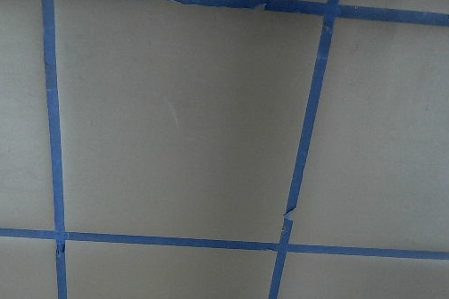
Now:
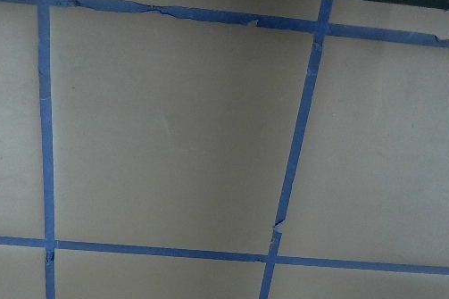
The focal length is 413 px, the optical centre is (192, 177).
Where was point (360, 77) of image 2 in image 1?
[371, 60]
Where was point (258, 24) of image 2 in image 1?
[266, 8]
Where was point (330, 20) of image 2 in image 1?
[340, 2]
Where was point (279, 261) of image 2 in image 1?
[291, 250]
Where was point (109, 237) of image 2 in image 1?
[119, 228]
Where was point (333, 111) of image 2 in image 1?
[344, 95]
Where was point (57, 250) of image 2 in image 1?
[68, 241]
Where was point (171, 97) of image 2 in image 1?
[179, 85]
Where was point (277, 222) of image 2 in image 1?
[288, 210]
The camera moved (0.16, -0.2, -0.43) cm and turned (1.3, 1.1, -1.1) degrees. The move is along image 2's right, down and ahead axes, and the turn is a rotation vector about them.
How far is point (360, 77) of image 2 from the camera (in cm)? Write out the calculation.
Same point in image 1: (371, 60)
Lens distortion: small
With the camera's turn undone = (371, 60) rotated by (-1.3, -1.1, 1.1) degrees = (363, 74)
Shift in x = 363 - 360 = 3 px, too small to triangulate
Depth: about 38.3 cm
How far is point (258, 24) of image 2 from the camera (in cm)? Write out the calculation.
Same point in image 1: (266, 8)
Lens distortion: small
With the camera's turn undone = (266, 8) rotated by (-1.3, -1.1, 1.1) degrees = (260, 21)
Shift in y = 21 - 24 = -3 px, too small to triangulate
Depth: about 36.3 cm
